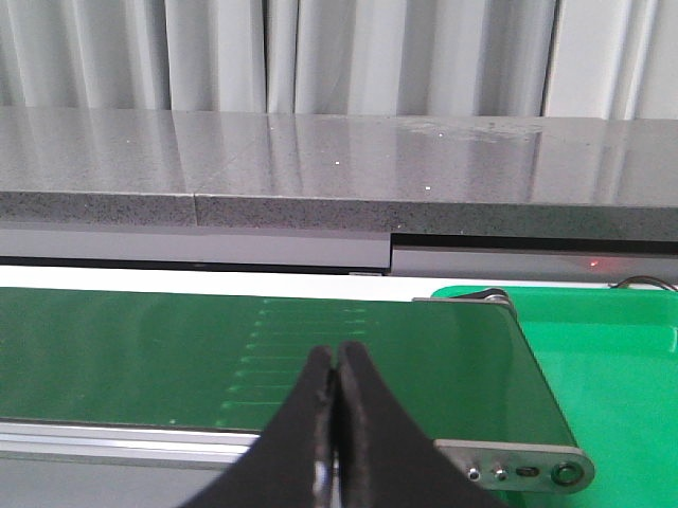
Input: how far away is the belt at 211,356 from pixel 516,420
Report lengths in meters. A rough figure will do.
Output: 0.19 meters
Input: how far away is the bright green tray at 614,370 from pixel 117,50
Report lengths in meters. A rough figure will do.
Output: 1.14 meters
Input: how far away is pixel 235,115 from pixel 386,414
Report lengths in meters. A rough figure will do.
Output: 1.06 meters
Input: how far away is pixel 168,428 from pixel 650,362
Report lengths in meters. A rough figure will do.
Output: 0.40 meters
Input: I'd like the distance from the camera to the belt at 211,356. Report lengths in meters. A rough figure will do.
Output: 0.34 meters
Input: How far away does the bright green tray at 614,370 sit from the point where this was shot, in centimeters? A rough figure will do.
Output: 44 centimeters
